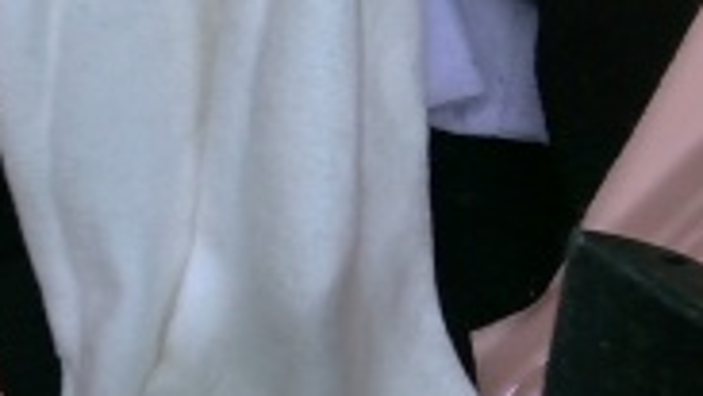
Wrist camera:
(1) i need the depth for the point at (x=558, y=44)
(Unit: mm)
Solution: 178 mm
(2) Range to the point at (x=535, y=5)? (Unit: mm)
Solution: 179 mm
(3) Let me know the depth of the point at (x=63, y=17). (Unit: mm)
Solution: 145 mm
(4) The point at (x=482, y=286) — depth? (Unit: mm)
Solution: 185 mm
